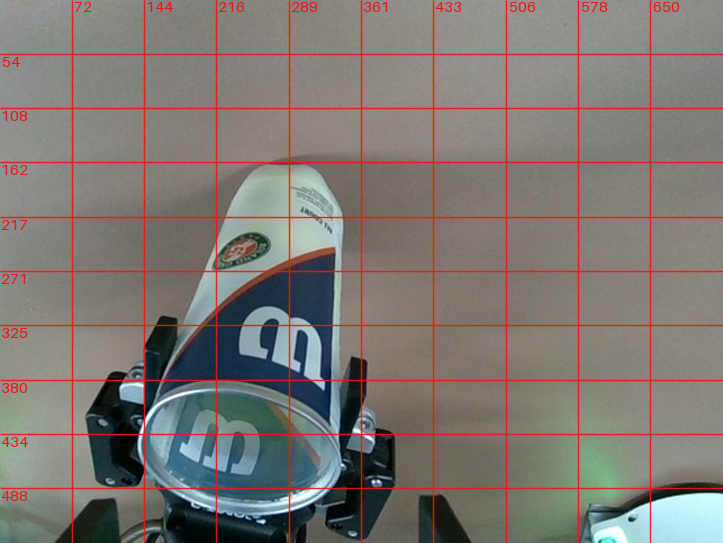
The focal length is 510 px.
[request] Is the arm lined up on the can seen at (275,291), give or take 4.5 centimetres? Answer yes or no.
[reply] No.
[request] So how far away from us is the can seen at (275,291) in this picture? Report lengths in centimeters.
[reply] 21.1
